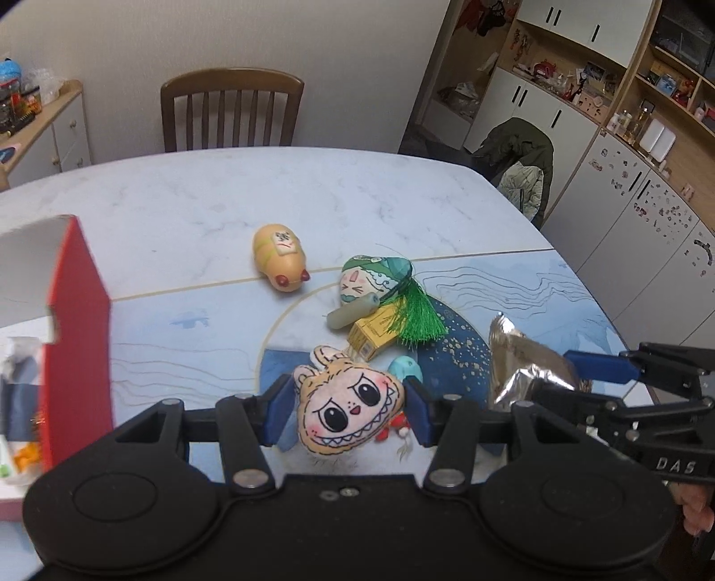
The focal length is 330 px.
Along the camera axes (x forward, y left, z up), how far is the tan hamster toy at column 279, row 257 from the camera in each direction? Give signed values in mm. -> (297, 65, 44)
The camera defines the axes x forward, y left, z up. What's the position of the plush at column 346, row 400 relative to it in mm? -> (132, 2, -39)
